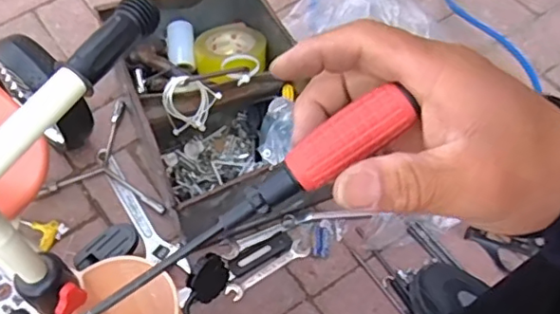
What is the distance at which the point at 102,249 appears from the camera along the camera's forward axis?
2.443 feet

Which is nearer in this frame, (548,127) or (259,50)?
(548,127)

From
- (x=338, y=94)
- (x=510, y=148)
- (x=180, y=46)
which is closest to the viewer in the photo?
(x=510, y=148)

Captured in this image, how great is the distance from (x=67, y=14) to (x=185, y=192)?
47.8 cm

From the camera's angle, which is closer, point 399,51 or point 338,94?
point 399,51

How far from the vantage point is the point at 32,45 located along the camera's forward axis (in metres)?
0.818

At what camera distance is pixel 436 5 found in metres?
1.159

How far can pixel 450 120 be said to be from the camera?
267 mm

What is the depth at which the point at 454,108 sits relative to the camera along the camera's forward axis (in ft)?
0.868

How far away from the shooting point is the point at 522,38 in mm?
1173

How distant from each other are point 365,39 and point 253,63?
0.636 metres

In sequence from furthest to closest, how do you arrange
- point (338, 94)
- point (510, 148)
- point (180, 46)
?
point (180, 46) → point (338, 94) → point (510, 148)

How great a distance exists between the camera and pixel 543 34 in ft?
3.863

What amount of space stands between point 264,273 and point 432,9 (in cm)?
60.4

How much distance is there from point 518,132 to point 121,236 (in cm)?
60.0

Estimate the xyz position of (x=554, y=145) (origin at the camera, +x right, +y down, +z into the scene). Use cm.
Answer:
(11.4, -0.4, 26.4)

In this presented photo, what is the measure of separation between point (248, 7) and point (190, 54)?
127 millimetres

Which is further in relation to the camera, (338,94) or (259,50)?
(259,50)

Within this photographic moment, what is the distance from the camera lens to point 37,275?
1.423 ft

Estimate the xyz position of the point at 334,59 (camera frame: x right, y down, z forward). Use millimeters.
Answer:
(24, -46, 281)

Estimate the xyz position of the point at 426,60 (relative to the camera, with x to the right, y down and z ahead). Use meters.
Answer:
(0.063, -0.042, 0.270)

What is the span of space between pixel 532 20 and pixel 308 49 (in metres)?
1.042

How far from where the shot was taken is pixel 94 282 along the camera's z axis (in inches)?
19.04
